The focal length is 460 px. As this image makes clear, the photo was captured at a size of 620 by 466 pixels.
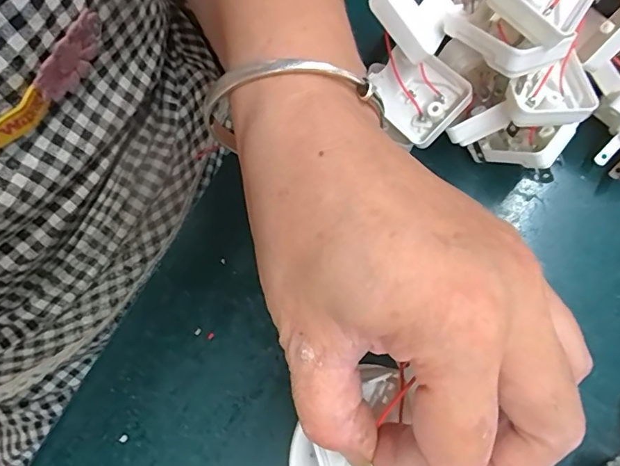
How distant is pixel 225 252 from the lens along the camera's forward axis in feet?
0.843

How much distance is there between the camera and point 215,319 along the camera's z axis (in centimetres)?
25.1

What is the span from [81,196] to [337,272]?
0.614 feet

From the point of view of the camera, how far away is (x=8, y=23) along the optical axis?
163 millimetres

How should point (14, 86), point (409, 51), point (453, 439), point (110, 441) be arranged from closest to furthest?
point (453, 439) < point (14, 86) < point (409, 51) < point (110, 441)

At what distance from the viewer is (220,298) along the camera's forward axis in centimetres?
25.4

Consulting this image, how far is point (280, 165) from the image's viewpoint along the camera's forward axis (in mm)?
130

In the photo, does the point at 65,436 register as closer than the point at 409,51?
No

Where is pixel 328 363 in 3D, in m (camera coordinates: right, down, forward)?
(0.005, 0.038, 0.135)

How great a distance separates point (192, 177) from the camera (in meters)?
0.325

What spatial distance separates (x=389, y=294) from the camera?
0.111 m

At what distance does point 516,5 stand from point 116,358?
24.9 centimetres

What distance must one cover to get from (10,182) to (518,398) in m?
0.213

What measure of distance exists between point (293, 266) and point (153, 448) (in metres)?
0.164

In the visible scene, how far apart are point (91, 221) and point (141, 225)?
0.028 metres

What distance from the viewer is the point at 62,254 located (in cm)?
28.4

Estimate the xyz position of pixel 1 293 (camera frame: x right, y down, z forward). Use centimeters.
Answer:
(-17.1, 3.4, 26.7)

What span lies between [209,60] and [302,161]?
0.255m

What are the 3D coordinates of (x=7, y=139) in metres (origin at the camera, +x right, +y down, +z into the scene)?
(-0.122, -0.038, 0.194)

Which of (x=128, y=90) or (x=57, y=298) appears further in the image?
(x=57, y=298)

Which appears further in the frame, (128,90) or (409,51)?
(128,90)

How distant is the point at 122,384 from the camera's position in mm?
243

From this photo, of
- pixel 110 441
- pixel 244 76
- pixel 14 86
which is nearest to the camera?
pixel 244 76
